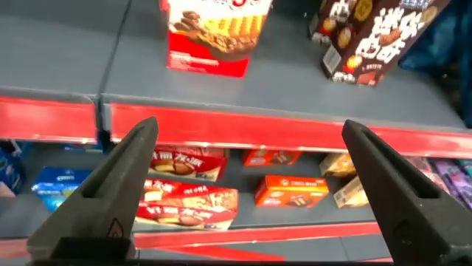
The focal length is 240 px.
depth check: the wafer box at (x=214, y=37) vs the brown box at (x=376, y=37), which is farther The brown box
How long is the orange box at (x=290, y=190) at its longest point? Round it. 20 centimetres
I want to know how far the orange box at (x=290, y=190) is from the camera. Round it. 62 centimetres
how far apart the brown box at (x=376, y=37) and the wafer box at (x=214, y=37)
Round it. 22 centimetres
